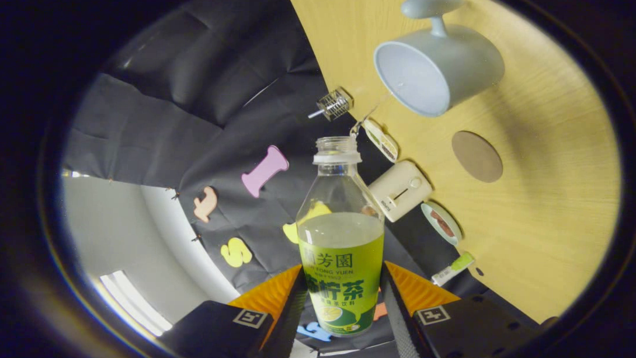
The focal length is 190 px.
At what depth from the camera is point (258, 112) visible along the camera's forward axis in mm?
925

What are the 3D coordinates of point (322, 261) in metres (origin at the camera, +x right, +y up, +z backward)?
(0.001, -0.058, -0.105)

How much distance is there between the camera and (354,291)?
104mm

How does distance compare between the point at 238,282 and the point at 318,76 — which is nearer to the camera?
the point at 318,76

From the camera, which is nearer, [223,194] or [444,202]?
[444,202]

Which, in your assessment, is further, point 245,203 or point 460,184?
point 245,203

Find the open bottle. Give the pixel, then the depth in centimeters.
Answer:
(340, 248), 10.1 centimeters

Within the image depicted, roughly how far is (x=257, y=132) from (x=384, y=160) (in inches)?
25.62

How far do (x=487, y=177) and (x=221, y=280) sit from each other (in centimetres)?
172.3

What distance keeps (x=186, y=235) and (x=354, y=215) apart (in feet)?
5.44

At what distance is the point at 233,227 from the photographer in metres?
1.01

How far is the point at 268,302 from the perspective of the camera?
0.08 metres

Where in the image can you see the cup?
[438, 70]

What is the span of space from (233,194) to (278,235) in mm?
377

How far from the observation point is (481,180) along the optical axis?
0.28 m

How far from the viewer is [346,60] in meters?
0.39

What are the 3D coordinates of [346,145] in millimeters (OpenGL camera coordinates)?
(18, 25, -118)

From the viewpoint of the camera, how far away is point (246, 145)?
0.95m

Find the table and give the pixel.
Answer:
(544,207)

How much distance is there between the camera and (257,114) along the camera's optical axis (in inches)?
36.49
